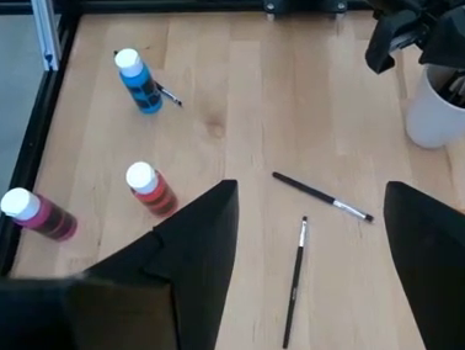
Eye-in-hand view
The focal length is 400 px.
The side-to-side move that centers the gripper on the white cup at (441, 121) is 17.0 centimetres right.
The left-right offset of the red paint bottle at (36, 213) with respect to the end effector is 25.0 centimetres left.
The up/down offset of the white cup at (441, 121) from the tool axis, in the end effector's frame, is 9.1 centimetres down.
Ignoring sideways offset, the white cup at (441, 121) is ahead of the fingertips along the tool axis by 32.3 centimetres.
